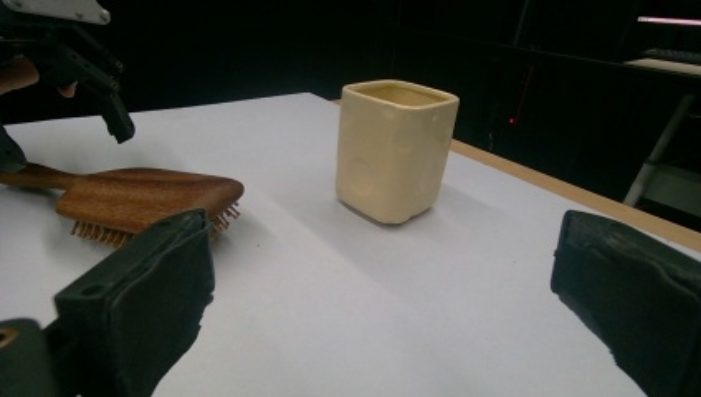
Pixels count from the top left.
Which way would a fan aimed from the wooden hairbrush at the cup push the air, left or right as seen by the camera? right
For the wooden hairbrush to have a smaller x coordinate than the cup, which way must the x-axis increase across the image: left or right? right
